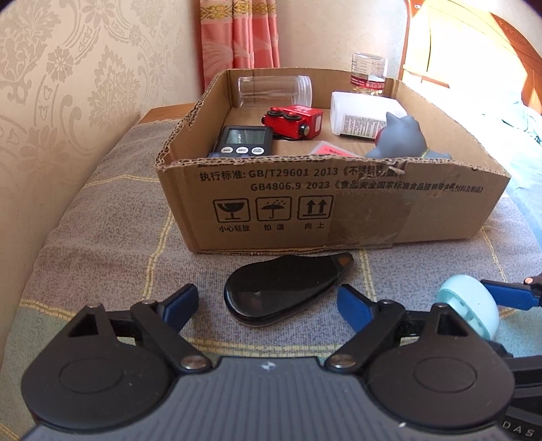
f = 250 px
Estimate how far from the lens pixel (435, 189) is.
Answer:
Approximately 13.4 cm
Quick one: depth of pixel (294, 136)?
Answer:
Approximately 24.4 cm
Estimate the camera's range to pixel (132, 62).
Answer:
Approximately 32.1 cm
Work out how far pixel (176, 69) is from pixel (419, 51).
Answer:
Approximately 112.7 cm
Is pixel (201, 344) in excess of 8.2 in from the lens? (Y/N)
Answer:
N
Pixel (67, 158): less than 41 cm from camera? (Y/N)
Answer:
Y
